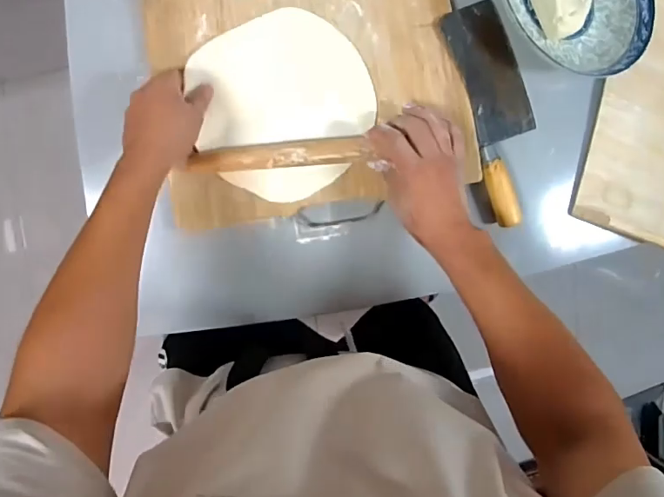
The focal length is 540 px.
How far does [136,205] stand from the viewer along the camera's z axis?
433 mm

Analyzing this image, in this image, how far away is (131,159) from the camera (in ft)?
1.469

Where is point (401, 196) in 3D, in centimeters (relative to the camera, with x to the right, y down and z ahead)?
(7.2, -5.3, 54.9)

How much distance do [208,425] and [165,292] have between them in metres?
0.292

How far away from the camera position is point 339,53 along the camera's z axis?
0.574 meters

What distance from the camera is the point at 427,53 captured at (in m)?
0.582

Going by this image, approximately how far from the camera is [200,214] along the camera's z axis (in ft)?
1.927

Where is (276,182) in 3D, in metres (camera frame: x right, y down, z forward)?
(-0.061, -0.072, 0.579)

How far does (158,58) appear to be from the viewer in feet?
1.809

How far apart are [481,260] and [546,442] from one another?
19.1 cm

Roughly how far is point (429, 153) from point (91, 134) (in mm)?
388

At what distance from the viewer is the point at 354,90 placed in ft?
1.926

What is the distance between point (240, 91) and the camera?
1.858 ft

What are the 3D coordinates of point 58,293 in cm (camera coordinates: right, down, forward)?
(-21.2, 4.1, 38.0)

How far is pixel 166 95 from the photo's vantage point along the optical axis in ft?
1.620
